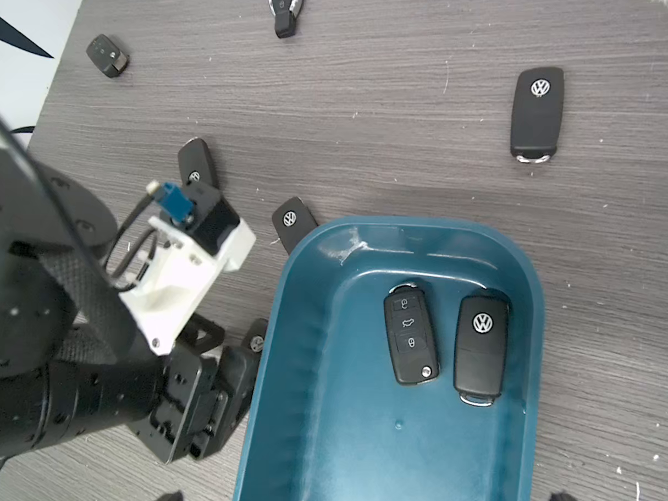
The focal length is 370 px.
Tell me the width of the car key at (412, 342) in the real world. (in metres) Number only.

0.032

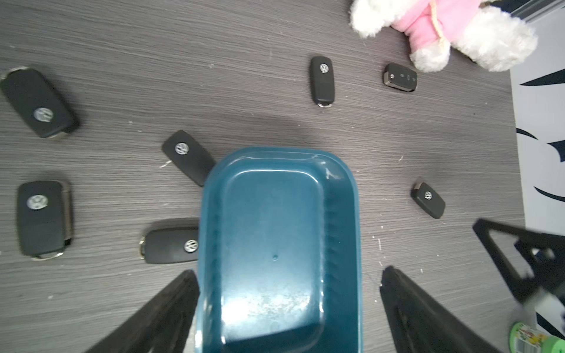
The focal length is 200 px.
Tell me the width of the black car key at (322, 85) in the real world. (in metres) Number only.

0.037

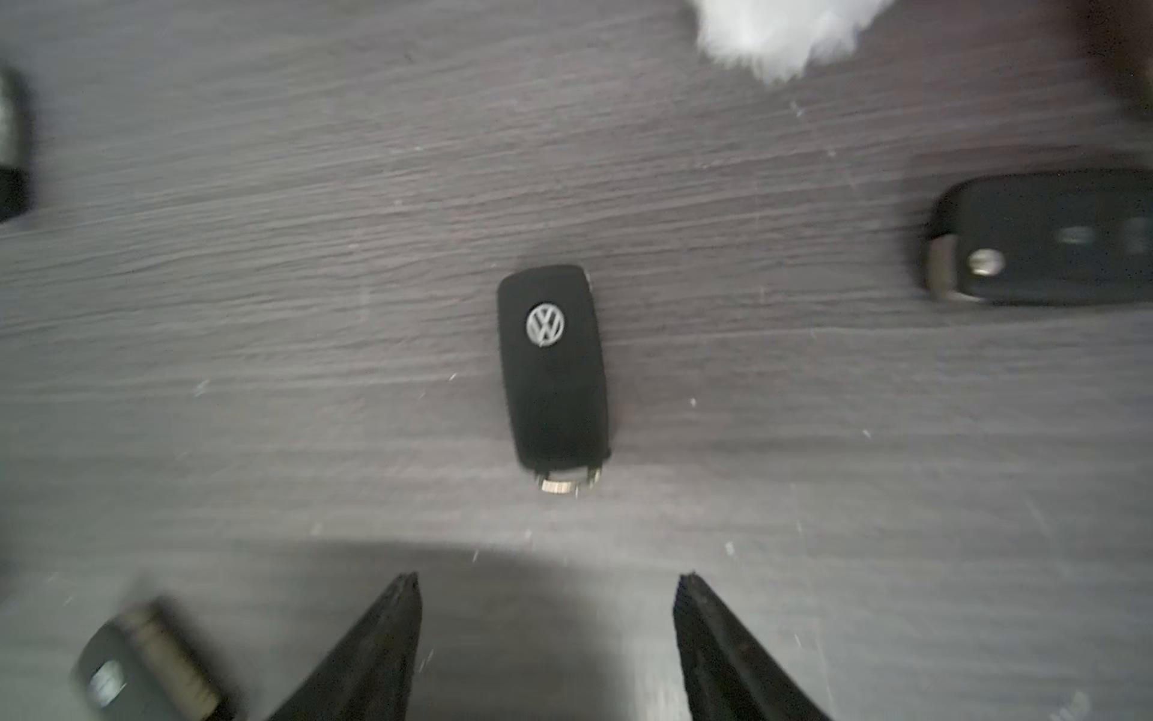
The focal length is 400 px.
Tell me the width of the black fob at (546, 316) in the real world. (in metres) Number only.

0.032

